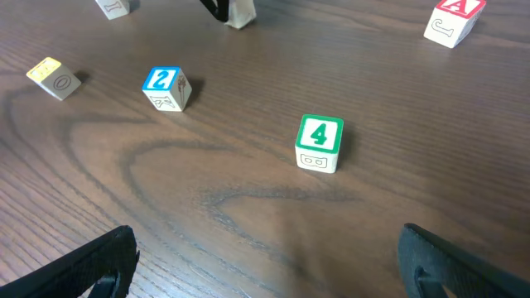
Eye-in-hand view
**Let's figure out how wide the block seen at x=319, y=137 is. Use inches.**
1.1 inches.

